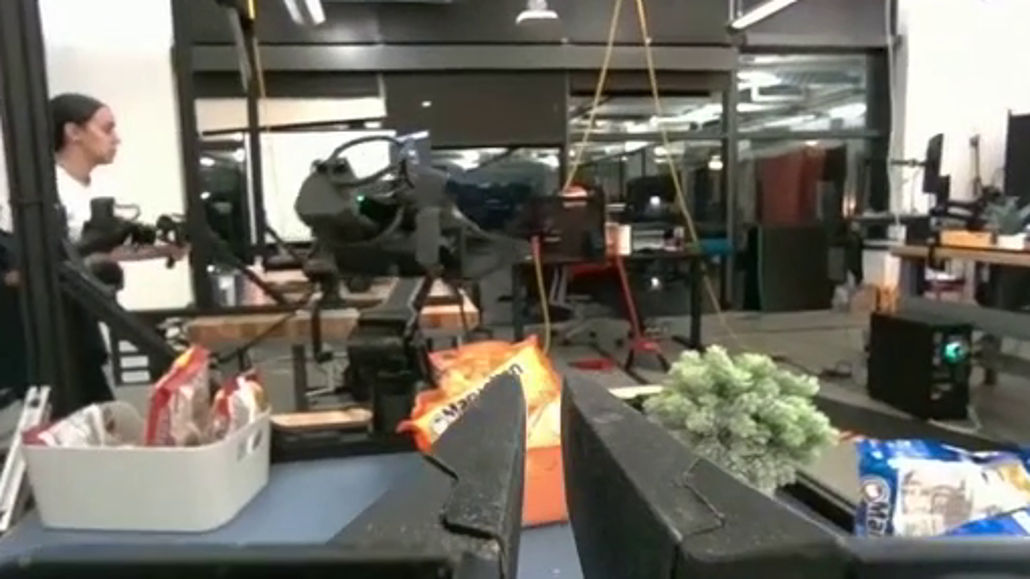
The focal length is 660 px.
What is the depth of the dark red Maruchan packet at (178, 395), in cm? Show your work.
Actual span ≈ 4.9 cm
Opposite edges: (152, 395), (209, 395)
Apparent span = 209 − 152 = 57 px
Depth = focal length × actual span ÷ apparent span = 660 × 4.9 ÷ 57 = 56.7 cm
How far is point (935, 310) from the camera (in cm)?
333.1
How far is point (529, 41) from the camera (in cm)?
462.1
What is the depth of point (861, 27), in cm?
498.2
